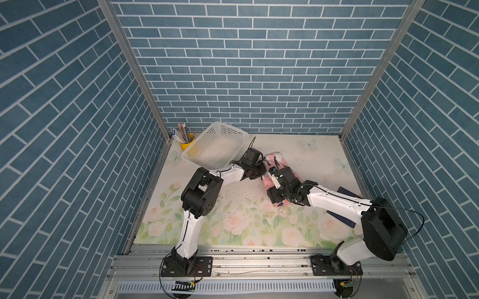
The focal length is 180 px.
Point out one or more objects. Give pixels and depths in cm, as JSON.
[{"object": "white plastic mesh basket", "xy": [220, 146], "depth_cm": 116.8}, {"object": "aluminium base rail", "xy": [286, 264], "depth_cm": 76.6}, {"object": "yellow metal pencil cup", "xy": [183, 147], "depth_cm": 105.9}, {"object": "striped pencil bundle", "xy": [187, 138], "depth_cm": 107.0}]
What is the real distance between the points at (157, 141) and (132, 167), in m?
0.304
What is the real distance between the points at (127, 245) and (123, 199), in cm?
21.6
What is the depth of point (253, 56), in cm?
87.2
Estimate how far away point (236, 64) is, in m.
0.900
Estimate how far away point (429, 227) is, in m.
0.676
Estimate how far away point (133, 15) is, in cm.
74.5
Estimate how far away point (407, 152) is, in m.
0.772
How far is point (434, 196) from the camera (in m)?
0.657
